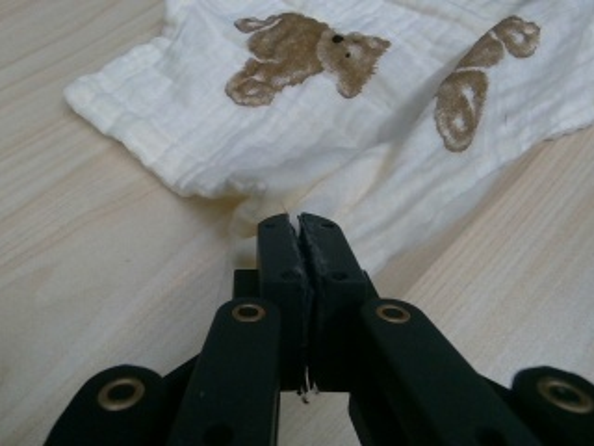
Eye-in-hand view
Of the two, the spot at pixel [331, 322] and the spot at pixel [394, 91], which one is farther back? Answer: the spot at pixel [394, 91]
Of the spot at pixel [225, 47] and the spot at pixel [19, 155], which sits deeper in the scene? Answer: the spot at pixel [225, 47]
i need the depth for the spot at pixel [173, 99]
Use meters. Answer: approx. 0.184 m
Find the distance between the spot at pixel [490, 90] and the camera. Use meters. Answer: approx. 0.171 m
What is the distance between the spot at pixel [171, 166] and the spot at pixel [19, 155], measured point to point in meters? Answer: approx. 0.068 m
Compute the depth of the spot at pixel [171, 166] in camera coordinates. Use meters. Answer: approx. 0.167 m
